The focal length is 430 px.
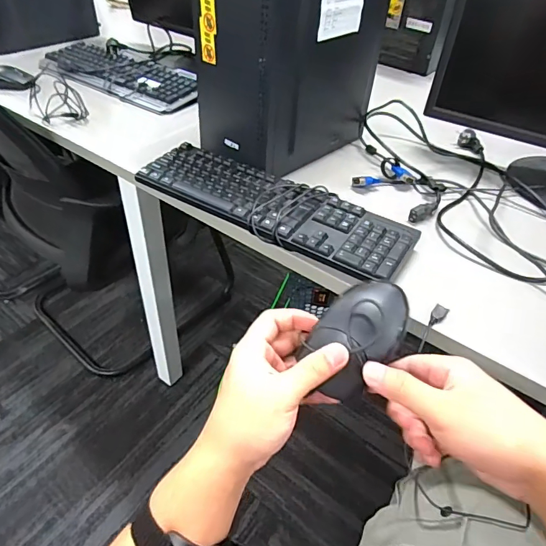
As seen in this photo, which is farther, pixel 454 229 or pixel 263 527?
pixel 263 527

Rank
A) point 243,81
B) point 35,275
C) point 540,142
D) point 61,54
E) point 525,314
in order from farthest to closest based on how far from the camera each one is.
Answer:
point 35,275 → point 61,54 → point 540,142 → point 243,81 → point 525,314

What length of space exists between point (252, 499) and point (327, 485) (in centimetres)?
19.3

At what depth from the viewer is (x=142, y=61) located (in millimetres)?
1025

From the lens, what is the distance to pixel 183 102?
0.895m

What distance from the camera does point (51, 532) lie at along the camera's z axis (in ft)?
3.182

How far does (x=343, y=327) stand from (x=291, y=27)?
0.433 meters

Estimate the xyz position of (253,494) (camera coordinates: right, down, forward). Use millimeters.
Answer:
(-50, 560, 1085)

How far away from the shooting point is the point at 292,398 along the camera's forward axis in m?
0.313

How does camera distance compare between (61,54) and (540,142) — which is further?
(61,54)

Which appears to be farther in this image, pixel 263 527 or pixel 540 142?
pixel 263 527

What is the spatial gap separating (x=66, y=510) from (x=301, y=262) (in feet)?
2.876

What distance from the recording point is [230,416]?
32.0 centimetres

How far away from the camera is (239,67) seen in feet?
2.089

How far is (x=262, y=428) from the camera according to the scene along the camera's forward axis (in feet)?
1.011

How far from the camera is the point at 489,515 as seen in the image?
49.6 centimetres

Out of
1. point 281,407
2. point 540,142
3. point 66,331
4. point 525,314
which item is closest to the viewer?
point 281,407

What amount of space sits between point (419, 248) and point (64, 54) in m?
0.941

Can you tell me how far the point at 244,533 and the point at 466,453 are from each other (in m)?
0.921

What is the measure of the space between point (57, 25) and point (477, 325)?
1.276 metres

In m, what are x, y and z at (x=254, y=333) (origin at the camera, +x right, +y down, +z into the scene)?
(-0.015, 0.050, 0.353)

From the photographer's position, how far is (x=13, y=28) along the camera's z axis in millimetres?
1075

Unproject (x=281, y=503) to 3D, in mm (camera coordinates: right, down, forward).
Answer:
(21, 572, 1063)
